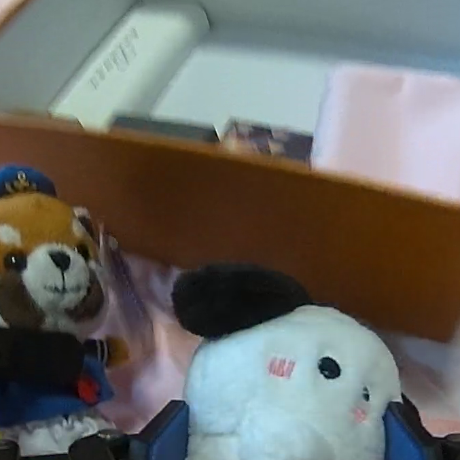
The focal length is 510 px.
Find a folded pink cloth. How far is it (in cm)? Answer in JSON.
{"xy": [398, 127], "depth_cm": 24.4}
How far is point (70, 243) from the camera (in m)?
0.17
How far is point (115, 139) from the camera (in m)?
0.19
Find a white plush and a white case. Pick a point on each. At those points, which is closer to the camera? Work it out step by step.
White plush: pixel (293, 412), depth ≈ 12.2 cm
White case: pixel (130, 59), depth ≈ 34.0 cm
Compare the depths: 12.2 < 34.0
Answer: white plush
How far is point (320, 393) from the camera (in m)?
0.13
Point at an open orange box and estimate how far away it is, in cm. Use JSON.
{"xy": [228, 195], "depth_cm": 19.9}
